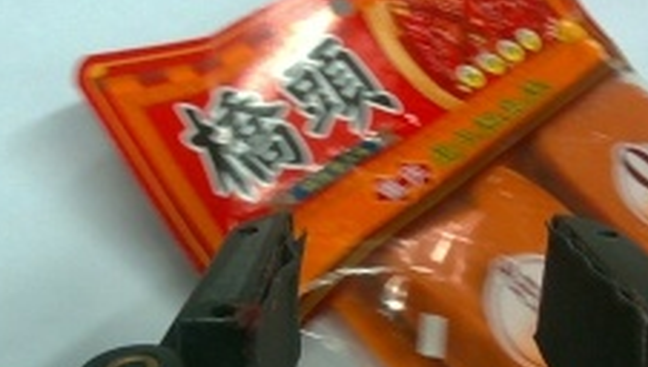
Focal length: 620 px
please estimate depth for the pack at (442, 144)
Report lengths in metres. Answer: 0.185 metres
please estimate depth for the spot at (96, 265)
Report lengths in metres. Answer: 0.161 metres
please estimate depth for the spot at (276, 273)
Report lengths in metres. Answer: 0.088 metres
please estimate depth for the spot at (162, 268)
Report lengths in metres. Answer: 0.164 metres
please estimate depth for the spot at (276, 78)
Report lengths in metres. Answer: 0.190 metres
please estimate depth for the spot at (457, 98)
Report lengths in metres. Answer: 0.197 metres
